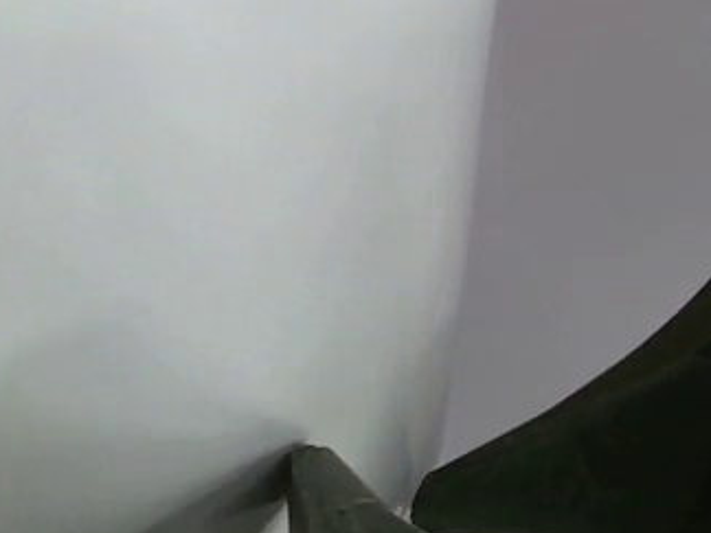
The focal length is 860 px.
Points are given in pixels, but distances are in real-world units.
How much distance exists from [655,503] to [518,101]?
19.00 inches

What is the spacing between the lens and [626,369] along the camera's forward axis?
0.766ft

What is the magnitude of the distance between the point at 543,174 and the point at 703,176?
0.361 ft

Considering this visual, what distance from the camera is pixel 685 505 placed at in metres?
0.244

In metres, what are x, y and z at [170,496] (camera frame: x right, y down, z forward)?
(-0.025, 0.031, 0.111)

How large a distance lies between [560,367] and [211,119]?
2.135ft

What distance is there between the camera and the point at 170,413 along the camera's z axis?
0.107 metres

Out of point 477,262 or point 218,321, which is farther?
point 477,262

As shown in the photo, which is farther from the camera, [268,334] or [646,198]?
[646,198]

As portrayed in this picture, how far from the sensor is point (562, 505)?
9.14 inches

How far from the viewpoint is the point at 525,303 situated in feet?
2.355

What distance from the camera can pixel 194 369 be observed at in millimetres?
110

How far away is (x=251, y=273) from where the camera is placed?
12.0cm

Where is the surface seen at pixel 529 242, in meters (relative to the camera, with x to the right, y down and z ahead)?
(0.134, -0.017, 0.706)

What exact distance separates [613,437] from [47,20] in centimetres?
18.8

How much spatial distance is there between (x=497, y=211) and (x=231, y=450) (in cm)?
60.0

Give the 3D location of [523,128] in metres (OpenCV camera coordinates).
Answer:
(0.124, -0.102, 0.688)

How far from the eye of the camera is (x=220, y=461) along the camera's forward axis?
120mm

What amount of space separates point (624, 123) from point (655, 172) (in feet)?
0.138

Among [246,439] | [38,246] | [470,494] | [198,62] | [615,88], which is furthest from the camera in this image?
[615,88]

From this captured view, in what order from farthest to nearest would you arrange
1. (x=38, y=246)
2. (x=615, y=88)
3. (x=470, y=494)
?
(x=615, y=88), (x=470, y=494), (x=38, y=246)

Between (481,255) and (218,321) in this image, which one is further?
(481,255)

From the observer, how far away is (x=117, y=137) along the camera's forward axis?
0.092 metres
